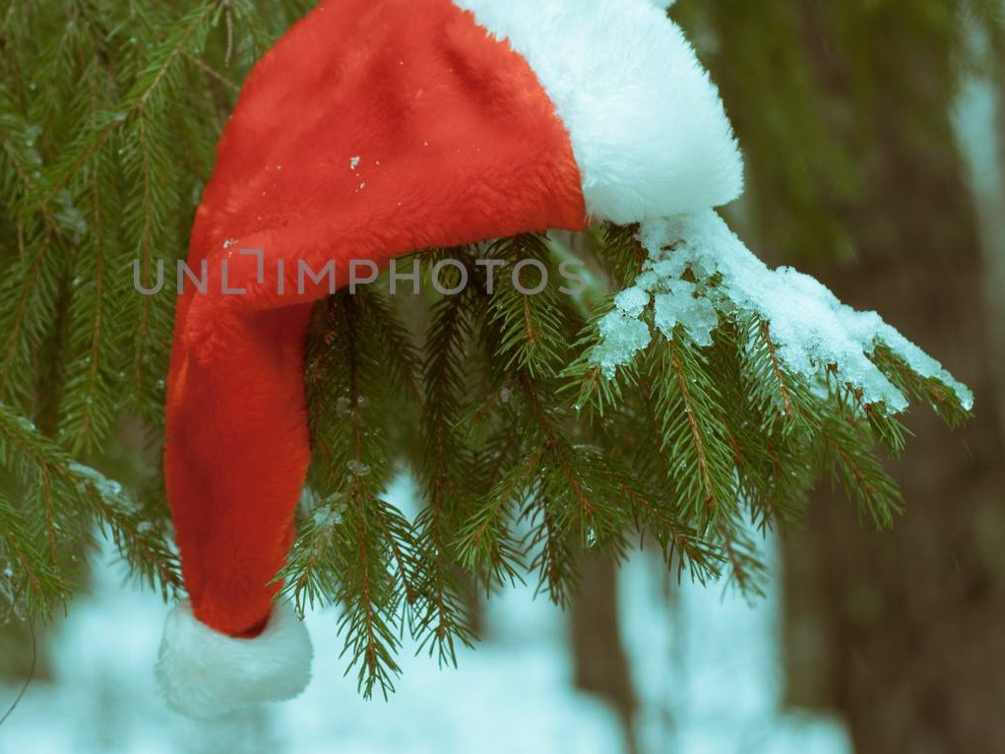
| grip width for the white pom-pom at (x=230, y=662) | 6.7 cm |
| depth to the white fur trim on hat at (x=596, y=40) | 56.3 cm |
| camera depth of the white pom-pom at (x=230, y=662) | 63.7 cm |
